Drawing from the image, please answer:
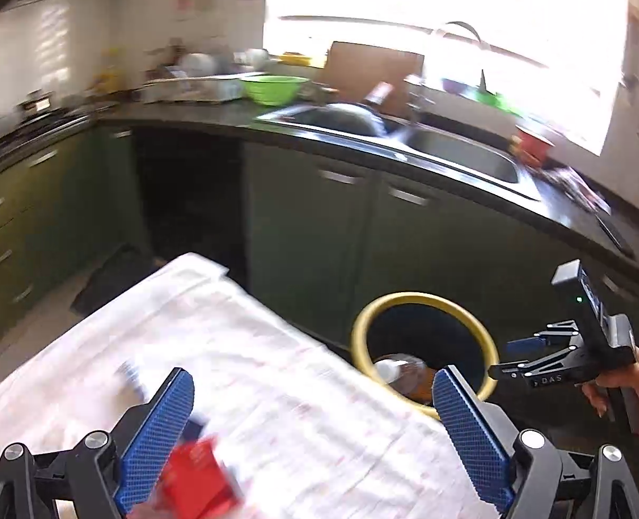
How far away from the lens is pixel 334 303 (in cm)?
105.3

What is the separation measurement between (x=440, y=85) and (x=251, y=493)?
1.292m

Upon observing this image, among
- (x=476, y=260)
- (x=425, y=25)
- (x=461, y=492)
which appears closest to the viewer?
(x=461, y=492)

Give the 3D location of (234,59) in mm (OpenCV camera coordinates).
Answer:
(-379, -930, 1264)

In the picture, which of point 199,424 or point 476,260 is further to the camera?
point 476,260

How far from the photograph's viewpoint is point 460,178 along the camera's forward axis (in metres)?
0.663

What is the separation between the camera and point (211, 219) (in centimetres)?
111.5

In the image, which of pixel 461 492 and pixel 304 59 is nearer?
pixel 461 492

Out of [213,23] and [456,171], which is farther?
[213,23]

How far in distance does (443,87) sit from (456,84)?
52mm

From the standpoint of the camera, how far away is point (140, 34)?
1290 mm

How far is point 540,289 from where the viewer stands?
682 mm

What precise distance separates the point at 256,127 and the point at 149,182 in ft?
2.009

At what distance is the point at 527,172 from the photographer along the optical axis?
83.1cm

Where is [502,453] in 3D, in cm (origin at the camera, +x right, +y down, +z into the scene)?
(4.7, 4.7, 6.2)

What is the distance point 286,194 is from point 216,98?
22.90 inches

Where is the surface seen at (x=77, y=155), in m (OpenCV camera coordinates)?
(-1.064, -0.492, 1.105)

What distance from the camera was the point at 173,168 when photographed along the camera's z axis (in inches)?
41.94

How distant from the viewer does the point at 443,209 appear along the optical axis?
717 millimetres

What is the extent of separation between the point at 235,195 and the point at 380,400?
830 millimetres

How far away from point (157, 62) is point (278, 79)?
81.7 centimetres

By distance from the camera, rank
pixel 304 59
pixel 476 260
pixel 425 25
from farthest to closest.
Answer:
1. pixel 304 59
2. pixel 425 25
3. pixel 476 260

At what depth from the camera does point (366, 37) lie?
1094 millimetres
